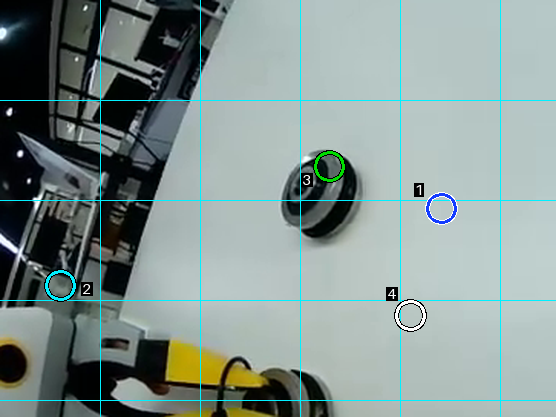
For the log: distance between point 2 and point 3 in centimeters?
558.1

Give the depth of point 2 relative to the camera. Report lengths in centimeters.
429.9

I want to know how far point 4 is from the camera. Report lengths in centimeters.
10.5

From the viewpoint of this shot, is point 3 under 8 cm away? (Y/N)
N

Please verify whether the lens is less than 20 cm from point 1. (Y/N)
Y

